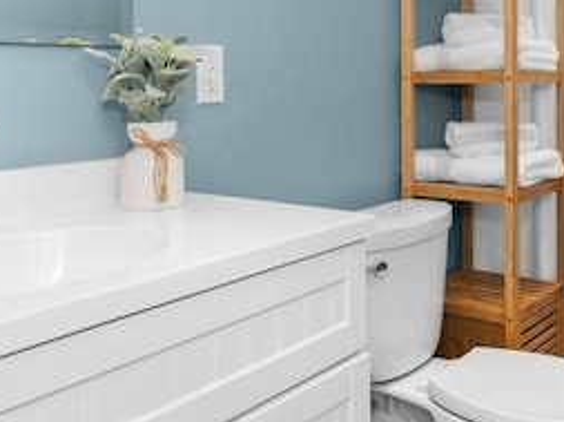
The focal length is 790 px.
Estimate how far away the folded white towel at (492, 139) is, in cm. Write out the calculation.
Opposite edges: (444, 138), (539, 138)
Real span: about 24.7 cm
Span in pixels = 539 - 444 = 95 px
Depth = focal length * real span / span in pixels = 790 * 24.7 / 95 = 205.4 cm
